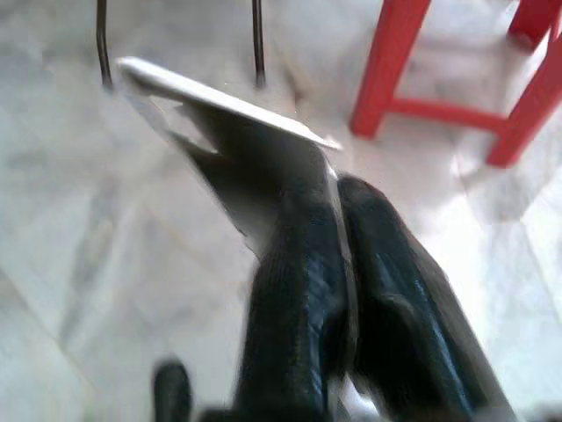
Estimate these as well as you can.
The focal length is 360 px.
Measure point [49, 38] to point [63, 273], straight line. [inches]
27.3 inches
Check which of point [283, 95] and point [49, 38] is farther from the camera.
point [49, 38]
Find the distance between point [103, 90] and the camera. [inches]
36.1 inches
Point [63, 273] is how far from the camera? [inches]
30.7 inches
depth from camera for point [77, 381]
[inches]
27.2 inches
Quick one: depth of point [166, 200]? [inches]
31.8 inches
